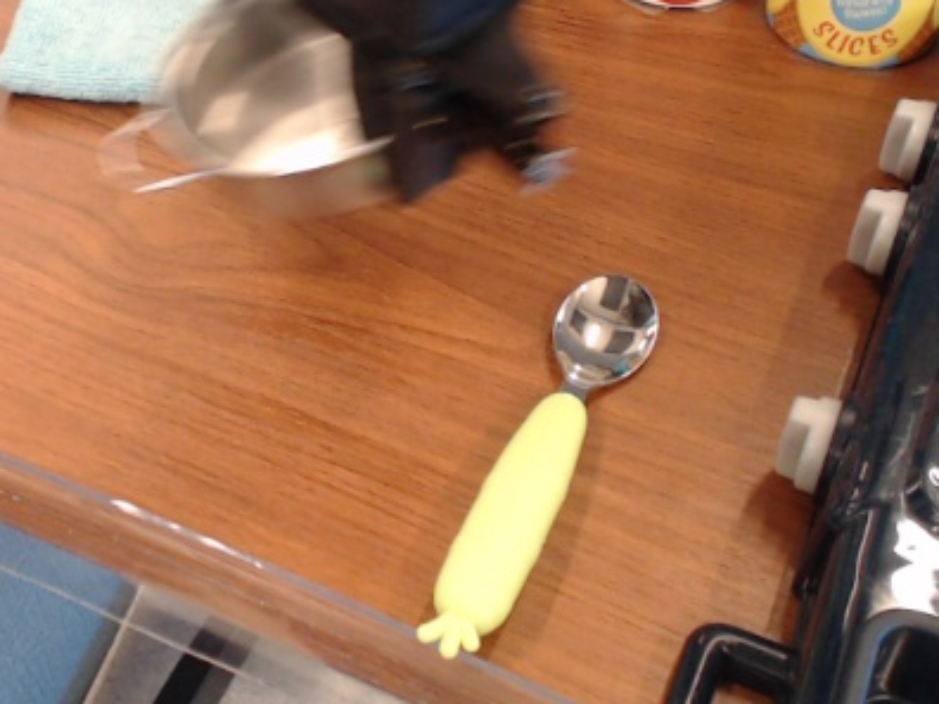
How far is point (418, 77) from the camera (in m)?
0.400
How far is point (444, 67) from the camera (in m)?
0.376
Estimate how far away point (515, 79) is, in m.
0.373
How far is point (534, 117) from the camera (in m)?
0.364
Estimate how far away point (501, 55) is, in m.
0.379
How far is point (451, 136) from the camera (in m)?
0.398
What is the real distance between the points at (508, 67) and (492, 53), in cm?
0.7
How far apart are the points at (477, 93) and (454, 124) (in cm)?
2.4
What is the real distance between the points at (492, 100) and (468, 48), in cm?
2.0
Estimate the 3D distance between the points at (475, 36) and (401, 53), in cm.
2.0
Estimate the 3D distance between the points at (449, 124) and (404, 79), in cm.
1.9
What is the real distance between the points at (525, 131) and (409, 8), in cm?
4.4
